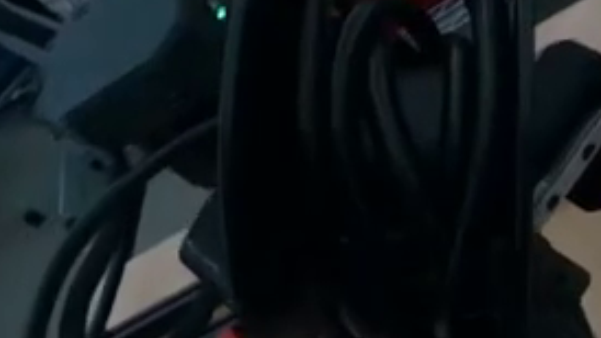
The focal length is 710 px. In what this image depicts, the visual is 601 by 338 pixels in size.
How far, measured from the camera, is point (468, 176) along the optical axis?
0.343 feet

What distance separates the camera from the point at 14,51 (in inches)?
104.17

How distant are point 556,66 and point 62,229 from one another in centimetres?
288.0

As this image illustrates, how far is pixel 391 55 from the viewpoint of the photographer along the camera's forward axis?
112 mm

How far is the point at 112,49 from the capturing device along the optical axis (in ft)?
0.778

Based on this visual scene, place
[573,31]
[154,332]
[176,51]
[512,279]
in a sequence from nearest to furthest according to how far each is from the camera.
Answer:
[512,279]
[176,51]
[573,31]
[154,332]

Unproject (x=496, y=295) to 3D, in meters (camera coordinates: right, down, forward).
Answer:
(0.029, 0.019, 0.102)

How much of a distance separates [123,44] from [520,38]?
0.519 ft

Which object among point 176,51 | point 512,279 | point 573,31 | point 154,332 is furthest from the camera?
point 154,332

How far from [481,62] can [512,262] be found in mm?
30

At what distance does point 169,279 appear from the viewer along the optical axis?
2.202 feet

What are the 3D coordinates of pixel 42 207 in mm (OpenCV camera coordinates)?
(-1013, 165, 3163)

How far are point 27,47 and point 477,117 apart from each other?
2.728 metres

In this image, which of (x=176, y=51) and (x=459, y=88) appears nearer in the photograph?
(x=459, y=88)

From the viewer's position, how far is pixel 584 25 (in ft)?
1.820

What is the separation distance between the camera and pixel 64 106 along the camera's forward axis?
235 millimetres

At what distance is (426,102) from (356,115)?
0.44 inches

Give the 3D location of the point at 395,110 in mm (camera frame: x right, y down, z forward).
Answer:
(15, -9, 110)

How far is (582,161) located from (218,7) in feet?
0.405

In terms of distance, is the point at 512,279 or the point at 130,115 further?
the point at 130,115

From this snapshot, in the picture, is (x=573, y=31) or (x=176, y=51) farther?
(x=573, y=31)

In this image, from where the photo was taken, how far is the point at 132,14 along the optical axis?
240 millimetres

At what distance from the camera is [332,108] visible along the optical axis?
112 millimetres
